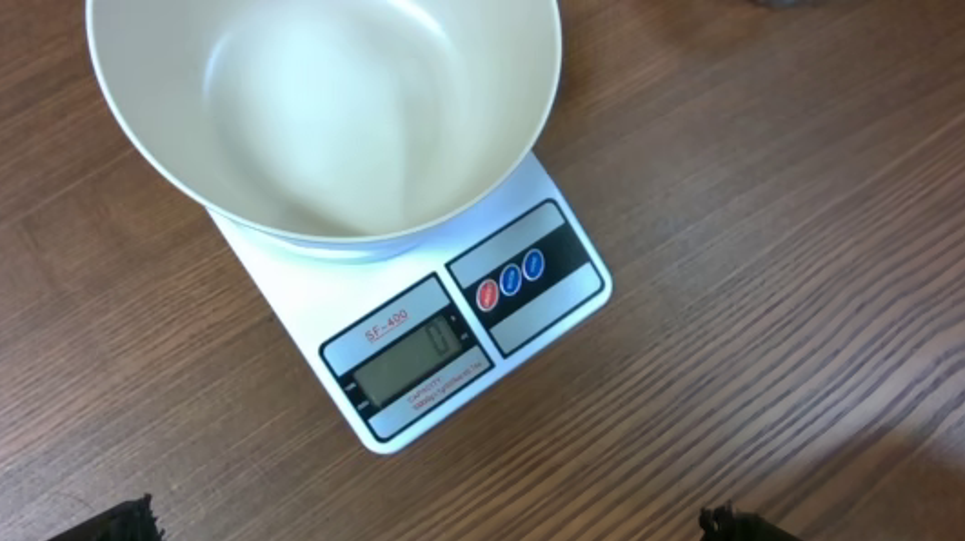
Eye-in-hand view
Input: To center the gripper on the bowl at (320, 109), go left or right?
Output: left
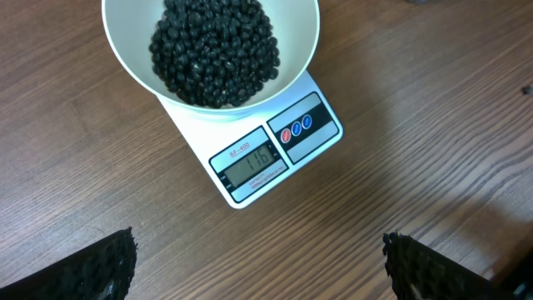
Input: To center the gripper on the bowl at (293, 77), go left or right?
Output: right
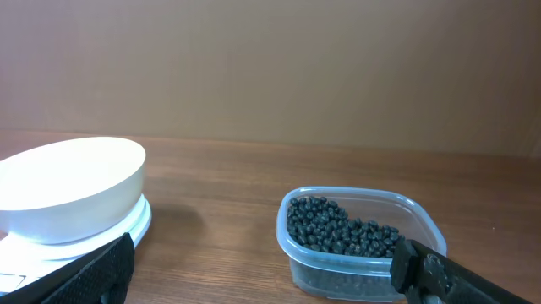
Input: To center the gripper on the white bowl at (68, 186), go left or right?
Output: left
